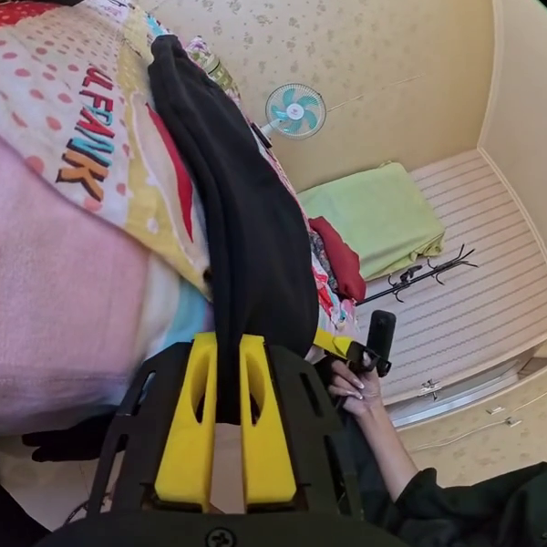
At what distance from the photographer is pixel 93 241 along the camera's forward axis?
3.70 inches

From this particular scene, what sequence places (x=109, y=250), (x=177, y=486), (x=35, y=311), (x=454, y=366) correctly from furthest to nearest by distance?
(x=454, y=366), (x=109, y=250), (x=35, y=311), (x=177, y=486)

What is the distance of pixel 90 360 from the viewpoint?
0.10m

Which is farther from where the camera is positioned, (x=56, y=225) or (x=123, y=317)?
(x=123, y=317)

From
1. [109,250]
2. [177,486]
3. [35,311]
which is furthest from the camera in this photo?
[109,250]

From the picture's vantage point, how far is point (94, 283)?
0.09 metres

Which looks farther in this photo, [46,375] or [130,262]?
[130,262]

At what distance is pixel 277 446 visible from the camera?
0.06m

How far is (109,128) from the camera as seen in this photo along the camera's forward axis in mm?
124

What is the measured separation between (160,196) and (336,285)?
0.99 meters

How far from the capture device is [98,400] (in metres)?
0.11

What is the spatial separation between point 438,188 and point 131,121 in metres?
3.39

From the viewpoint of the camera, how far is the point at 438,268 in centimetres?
230.7

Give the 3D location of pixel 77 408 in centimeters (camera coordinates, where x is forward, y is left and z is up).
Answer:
(10.2, 11.1, -7.1)

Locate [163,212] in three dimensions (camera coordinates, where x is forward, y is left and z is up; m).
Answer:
(0.132, 0.058, 0.035)

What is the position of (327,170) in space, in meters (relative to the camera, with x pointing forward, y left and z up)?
(2.524, -0.551, 1.035)

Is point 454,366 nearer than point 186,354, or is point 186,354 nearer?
point 186,354

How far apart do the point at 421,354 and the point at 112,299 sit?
2877 mm

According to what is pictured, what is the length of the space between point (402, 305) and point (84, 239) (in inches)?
112.81

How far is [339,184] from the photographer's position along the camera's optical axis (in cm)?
260.2

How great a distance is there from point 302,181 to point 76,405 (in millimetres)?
2678

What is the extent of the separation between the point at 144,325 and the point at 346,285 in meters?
1.02

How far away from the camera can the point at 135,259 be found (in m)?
0.12
